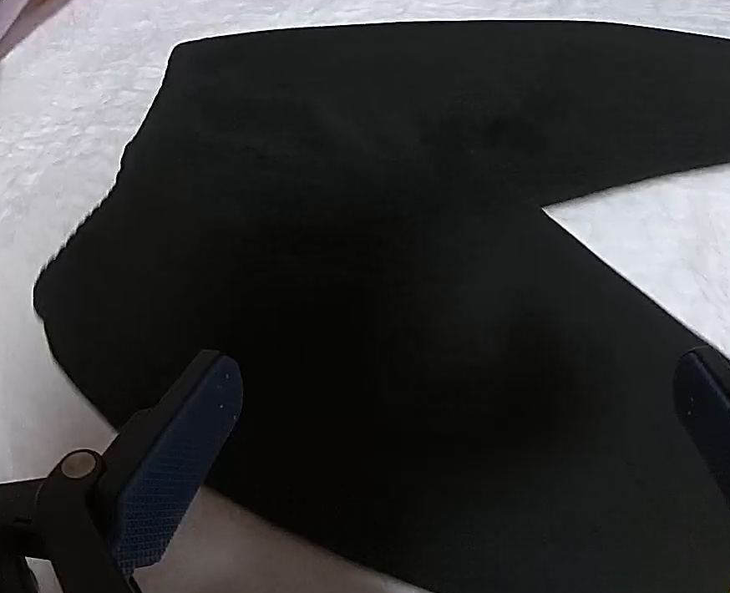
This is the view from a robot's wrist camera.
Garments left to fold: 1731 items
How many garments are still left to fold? 1731 items
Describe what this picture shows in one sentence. A pair of black pants lies spread out on a white, textured surface, with two gripper fingers reaching in from the lower left and the right edge.
Is the spot at pixel <570, 472> nearer the camera than the pants at pixel <397, 258> is? (yes/no) Yes
Let me check the distance from the pants at pixel <397, 258> to the spot at pixel <570, 472>. Tell me briefly. approx 4.5 in
Let me check the distance from the spot at pixel <337, 149> to the spot at pixel <47, 79>. Tell me briefly. Around 12.2 in, point to point.
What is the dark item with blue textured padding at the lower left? A gripper finger
The spot at pixel <595, 466> is how far from the camera? Tell me briefly. The depth is 7.0 in.
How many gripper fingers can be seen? There are two gripper fingers in view.
